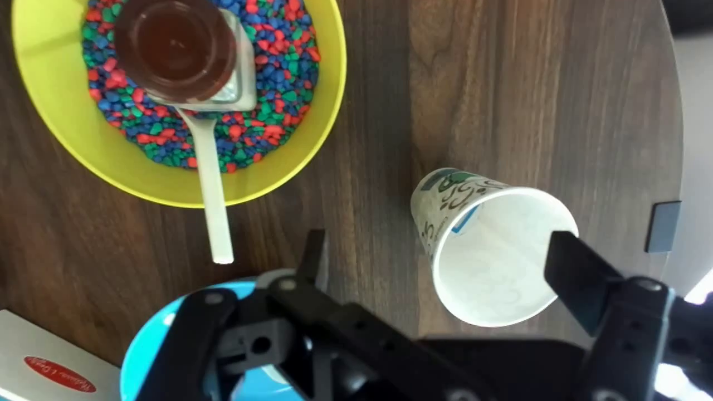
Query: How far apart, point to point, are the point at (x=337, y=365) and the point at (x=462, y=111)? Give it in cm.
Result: 26.6 cm.
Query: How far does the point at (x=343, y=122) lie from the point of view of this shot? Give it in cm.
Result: 31.5 cm.
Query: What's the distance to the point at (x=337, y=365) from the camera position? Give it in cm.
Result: 9.7 cm.
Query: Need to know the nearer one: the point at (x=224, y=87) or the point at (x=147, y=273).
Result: The point at (x=224, y=87).
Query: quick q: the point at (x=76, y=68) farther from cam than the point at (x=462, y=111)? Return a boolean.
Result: False
